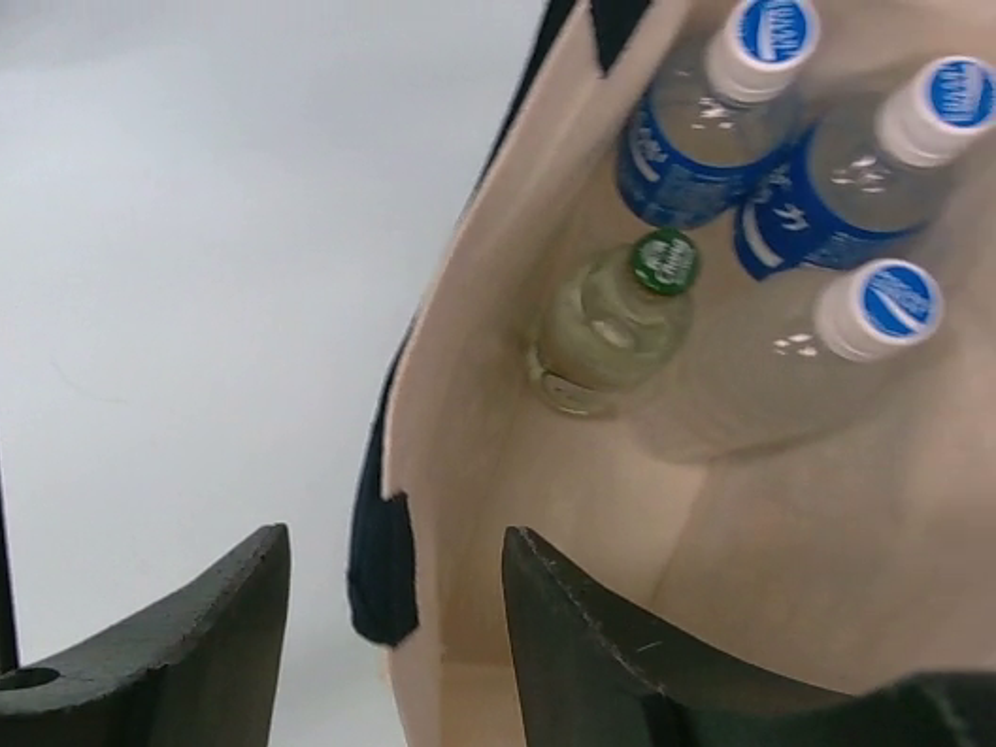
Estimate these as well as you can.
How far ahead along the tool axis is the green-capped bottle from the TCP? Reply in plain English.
Measured along the approach axis, the fingertips are short of the green-capped bottle by 15.9 cm.
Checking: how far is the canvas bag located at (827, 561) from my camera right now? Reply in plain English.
The canvas bag lies at roughly 31.0 cm from the camera.
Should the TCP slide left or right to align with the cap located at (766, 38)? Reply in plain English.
Aligning the TCP with the cap located at (766, 38) requires a shift to the right.
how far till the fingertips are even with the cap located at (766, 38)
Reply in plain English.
Along the gripper's pointing direction, the cap located at (766, 38) lies ahead of the fingertips by 19.1 cm.
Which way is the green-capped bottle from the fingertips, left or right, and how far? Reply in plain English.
The left/right gap between the gripper fingers and the green-capped bottle measures 9.2 cm to the right.
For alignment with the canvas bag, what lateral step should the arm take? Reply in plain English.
The off-center distance of the canvas bag from the gripper centerline is 18.2 cm to the right.
